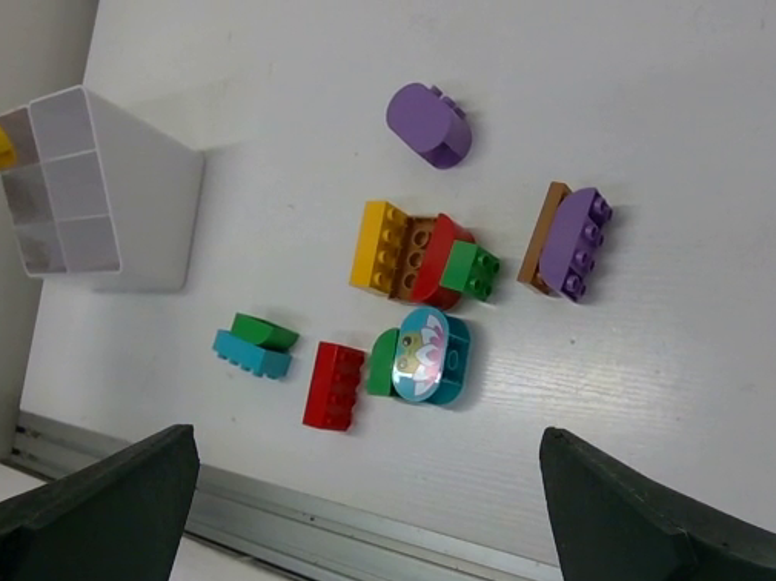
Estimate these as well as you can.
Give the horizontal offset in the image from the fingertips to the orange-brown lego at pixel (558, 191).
10.4 cm to the right

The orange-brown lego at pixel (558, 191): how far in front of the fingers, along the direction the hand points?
22.6 cm

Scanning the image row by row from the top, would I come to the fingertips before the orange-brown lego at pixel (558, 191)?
no

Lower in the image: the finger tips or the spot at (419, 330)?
the finger tips

